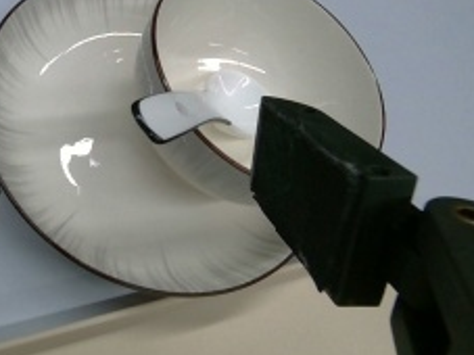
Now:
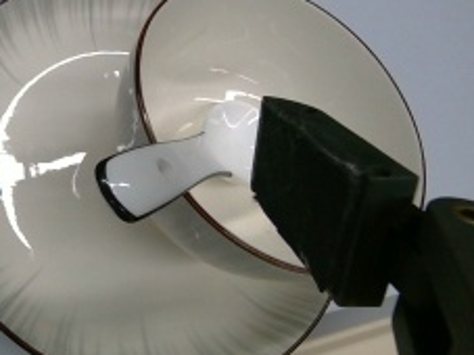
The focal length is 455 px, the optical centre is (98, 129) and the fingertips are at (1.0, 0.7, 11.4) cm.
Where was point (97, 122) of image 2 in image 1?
[116, 90]
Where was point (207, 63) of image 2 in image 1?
[207, 39]
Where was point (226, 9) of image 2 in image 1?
out of view
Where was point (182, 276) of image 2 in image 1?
[192, 215]
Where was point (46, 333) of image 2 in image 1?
[88, 252]
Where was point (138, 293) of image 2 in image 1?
[157, 227]
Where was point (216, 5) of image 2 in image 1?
out of view
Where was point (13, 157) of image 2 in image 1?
[48, 119]
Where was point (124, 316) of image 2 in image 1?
[147, 245]
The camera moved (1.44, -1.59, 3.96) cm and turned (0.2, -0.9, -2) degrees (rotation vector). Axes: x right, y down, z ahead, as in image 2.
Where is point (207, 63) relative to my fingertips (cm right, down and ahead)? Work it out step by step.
In image 1: (207, 39)
Lens distortion: small
Corrected for the turn = (207, 39) rotated by (-0.2, 0.9, 2) degrees = (218, 44)
Shift in y = 44 − 63 = -19 px
Pixels from centre = 44 − 129 = -85 px
Depth = (focal length × move down − pixels from centre × move ahead) / shift = (455 × (-1.59) − (-85) × 3.96) / (-19) = (-723.45 − (-336.6)) / (-19) = -386.85 / (-19) = 20.4 cm
Right of the camera = (x − centre x) × depth / focal length = (207 − 98) × 20.4 / 455 = 4.9 cm
Down from the camera = (y − centre y) × depth / focal length = (63 − 129) × 20.4 / 455 = -3.0 cm
From the fingertips = (right, down, depth) − fingertips = (4.9, -3.0, 20.4) − (1.0, 0.7, 11.4) = (3.9, -3.7, 9.0) cm
Is that point where the fingertips would close? no
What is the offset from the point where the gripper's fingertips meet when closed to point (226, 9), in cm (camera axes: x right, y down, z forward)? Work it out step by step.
In image 1: out of view, so can't triangulate
Depth by eye ≈ 18.2 cm
Right of the camera = (x − centre x) × depth / focal length = (226 − 98) × 18.2 / 455 = 5.1 cm
Down from the camera = (y − centre y) × depth / focal length = (9 − 129) × 18.2 / 455 = -4.8 cm
From the fingertips = (right, down, depth) − fingertips = (5.1, -4.8, 18.2) − (1.0, 0.7, 11.4) = (4.1, -5.5, 6.8) cm
Is that point where the fingertips would close? no
